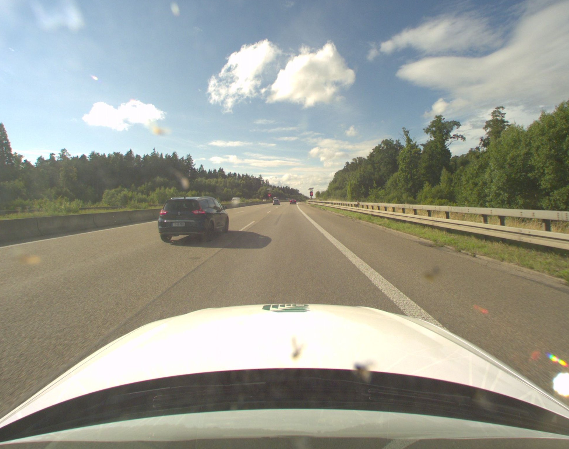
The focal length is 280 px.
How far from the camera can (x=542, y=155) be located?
21296mm

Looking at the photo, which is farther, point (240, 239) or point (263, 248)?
point (240, 239)

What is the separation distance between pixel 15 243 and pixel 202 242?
22.9ft

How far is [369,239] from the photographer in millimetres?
10325

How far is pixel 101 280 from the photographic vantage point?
5.48m

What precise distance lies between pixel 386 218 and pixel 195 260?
41.1 feet

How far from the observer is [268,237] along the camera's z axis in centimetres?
1129

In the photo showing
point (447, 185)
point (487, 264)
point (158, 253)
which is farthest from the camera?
point (447, 185)

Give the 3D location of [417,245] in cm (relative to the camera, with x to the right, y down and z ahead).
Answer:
(422, 62, 917)

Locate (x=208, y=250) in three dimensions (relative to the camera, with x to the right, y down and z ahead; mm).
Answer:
(-2284, 751, 8559)

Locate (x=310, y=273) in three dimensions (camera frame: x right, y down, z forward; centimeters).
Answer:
(52, 97, 589)

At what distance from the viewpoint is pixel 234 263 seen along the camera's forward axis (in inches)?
268

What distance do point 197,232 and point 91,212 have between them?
36.4 ft

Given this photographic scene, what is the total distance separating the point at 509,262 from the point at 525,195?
23423 mm

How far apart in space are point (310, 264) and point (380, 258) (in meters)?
1.91

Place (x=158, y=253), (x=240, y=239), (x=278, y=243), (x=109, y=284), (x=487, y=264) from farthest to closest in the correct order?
(x=240, y=239) → (x=278, y=243) → (x=158, y=253) → (x=487, y=264) → (x=109, y=284)

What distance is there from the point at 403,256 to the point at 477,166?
26.2 metres

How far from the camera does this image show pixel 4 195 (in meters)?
67.5

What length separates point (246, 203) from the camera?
69079mm

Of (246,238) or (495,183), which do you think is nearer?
(246,238)

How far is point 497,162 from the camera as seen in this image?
24.5 meters

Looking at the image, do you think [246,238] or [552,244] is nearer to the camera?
[552,244]

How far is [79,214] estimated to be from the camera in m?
15.1
